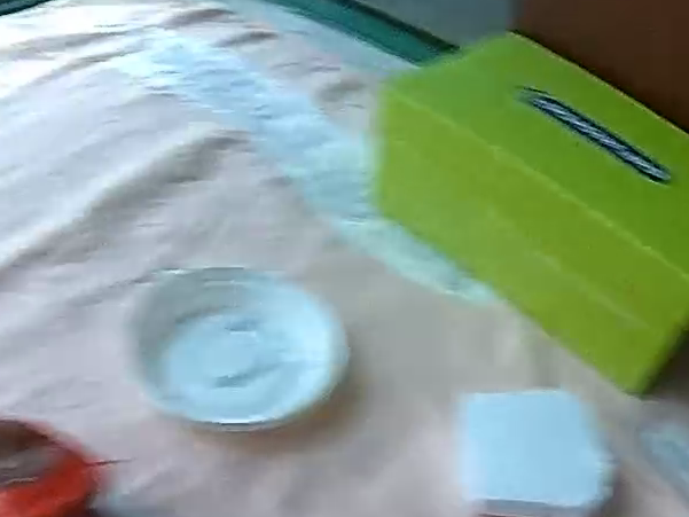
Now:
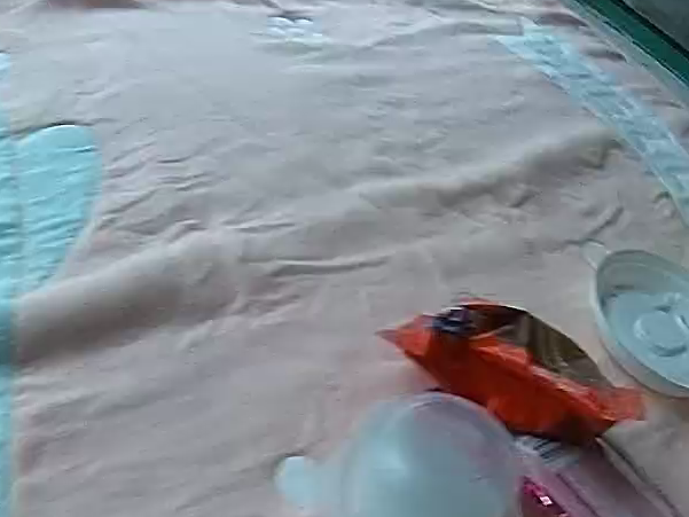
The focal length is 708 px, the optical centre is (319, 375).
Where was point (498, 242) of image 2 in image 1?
[37, 313]
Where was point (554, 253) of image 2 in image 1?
[110, 302]
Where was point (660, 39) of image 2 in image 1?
[326, 0]
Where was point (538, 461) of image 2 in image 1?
out of view
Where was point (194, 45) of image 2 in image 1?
out of view
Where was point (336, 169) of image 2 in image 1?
out of view
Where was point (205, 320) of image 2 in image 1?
out of view
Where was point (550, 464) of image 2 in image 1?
out of view
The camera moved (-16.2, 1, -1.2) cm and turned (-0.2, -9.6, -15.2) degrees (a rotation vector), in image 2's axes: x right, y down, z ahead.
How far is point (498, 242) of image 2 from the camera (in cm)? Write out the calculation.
Match in image 1: (37, 313)
Lens distortion: too large to triangulate
Estimated depth ~ 36.0 cm
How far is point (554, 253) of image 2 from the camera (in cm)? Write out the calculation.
Match in image 1: (110, 302)
Lens distortion: too large to triangulate
Estimated depth ~ 36.7 cm
